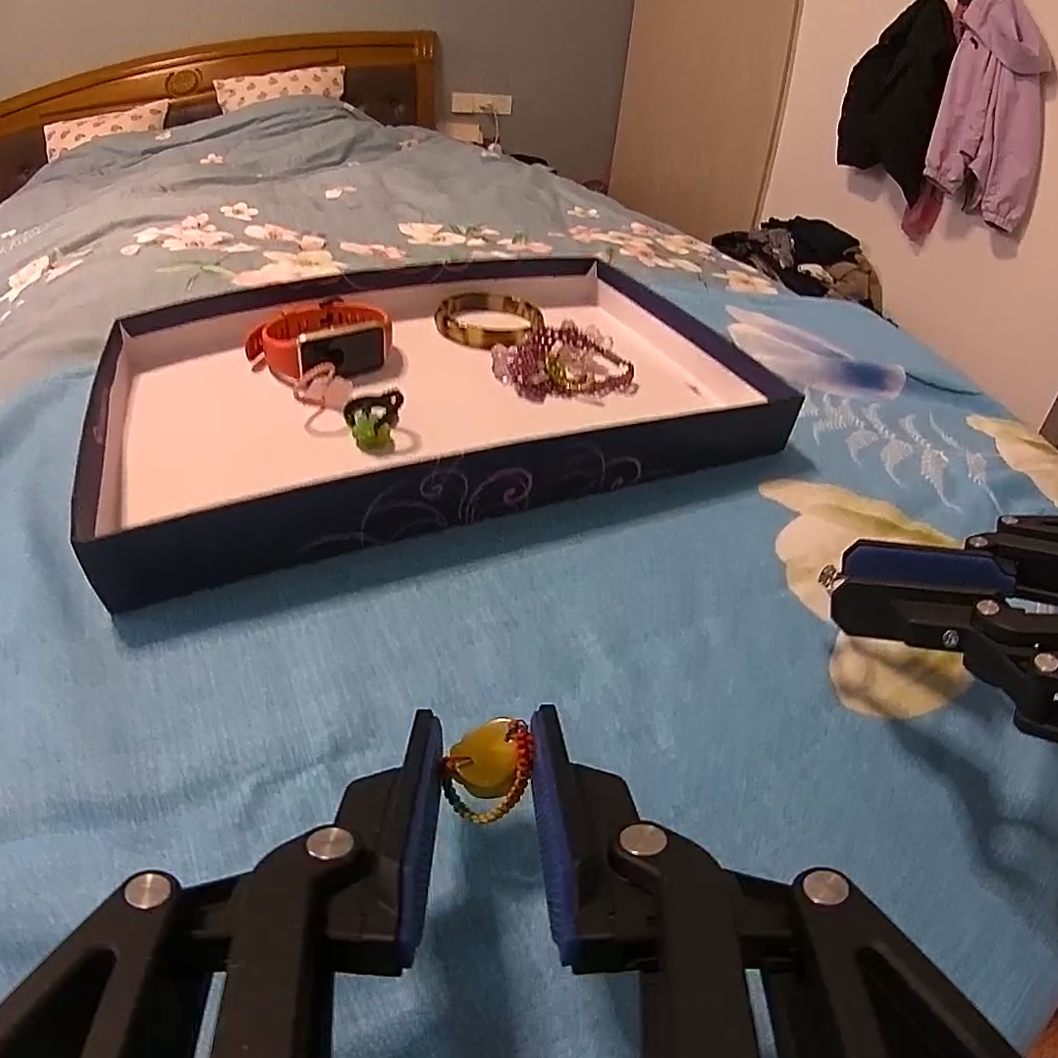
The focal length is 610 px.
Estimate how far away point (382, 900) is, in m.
0.072
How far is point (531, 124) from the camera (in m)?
1.990
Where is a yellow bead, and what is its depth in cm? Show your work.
Pixel: (483, 762)
Edges: (483, 724), (483, 798)
Span in pixels = 798 - 724 = 74 px
Real span ≈ 1.6 cm
Distance from the camera = focal length × real span / span in pixels = 610 × 1.6 / 74 = 13.2 cm
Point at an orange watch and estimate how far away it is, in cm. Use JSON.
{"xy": [346, 336], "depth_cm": 25.9}
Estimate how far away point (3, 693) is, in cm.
14.1
